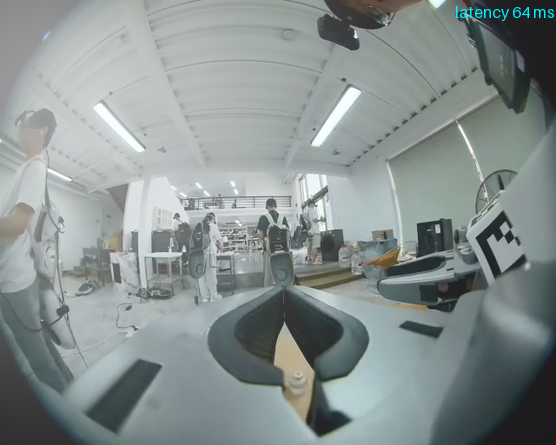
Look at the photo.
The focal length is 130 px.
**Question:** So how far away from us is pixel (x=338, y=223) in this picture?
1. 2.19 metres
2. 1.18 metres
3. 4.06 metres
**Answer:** 3

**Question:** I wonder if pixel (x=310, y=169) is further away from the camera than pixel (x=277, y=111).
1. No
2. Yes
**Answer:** 2

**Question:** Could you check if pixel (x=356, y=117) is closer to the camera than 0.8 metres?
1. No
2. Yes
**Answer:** 1

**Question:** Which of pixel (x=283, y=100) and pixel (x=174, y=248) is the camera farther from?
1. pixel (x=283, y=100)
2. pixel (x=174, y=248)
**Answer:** 2

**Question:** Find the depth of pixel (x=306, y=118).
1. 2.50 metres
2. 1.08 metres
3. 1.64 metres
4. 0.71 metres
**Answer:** 3

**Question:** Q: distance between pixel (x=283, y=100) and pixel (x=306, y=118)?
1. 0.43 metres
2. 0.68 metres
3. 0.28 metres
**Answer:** 1

